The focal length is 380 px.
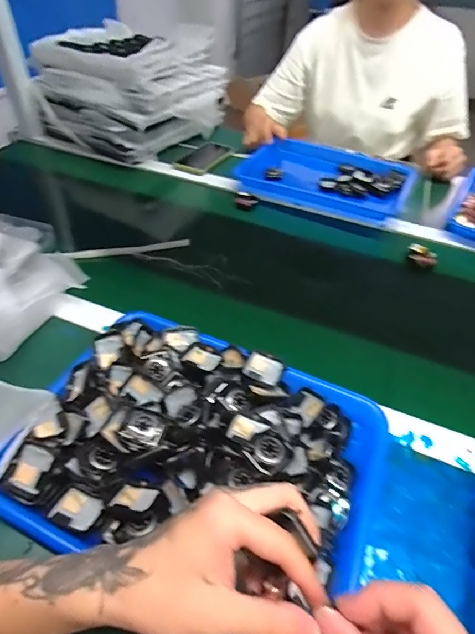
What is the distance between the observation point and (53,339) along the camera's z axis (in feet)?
1.640

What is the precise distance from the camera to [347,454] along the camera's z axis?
0.388 metres

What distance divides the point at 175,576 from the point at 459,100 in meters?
1.123

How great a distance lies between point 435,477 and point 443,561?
0.073 meters

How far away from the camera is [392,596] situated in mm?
193

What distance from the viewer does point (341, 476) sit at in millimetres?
358

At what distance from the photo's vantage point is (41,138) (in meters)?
0.884

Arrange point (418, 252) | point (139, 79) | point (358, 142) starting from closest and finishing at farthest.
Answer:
point (418, 252) → point (139, 79) → point (358, 142)

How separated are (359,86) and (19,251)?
88.5 centimetres

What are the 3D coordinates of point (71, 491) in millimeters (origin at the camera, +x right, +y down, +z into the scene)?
(-149, 157, 343)

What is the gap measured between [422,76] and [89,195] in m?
0.863

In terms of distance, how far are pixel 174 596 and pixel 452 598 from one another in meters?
0.241

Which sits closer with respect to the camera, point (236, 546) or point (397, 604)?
point (397, 604)

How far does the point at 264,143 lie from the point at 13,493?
79.7cm

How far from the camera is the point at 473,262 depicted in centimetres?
66.2

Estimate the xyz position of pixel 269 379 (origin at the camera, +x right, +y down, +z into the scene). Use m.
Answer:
(0.034, 0.068, 0.413)

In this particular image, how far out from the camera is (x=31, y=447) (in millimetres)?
344

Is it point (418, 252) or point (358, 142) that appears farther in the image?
point (358, 142)

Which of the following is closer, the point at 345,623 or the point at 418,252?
the point at 345,623

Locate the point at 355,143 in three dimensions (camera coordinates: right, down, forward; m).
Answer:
(0.310, -0.455, 1.003)

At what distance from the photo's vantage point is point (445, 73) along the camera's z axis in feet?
2.885

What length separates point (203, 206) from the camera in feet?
3.227

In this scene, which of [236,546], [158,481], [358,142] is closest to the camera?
[236,546]
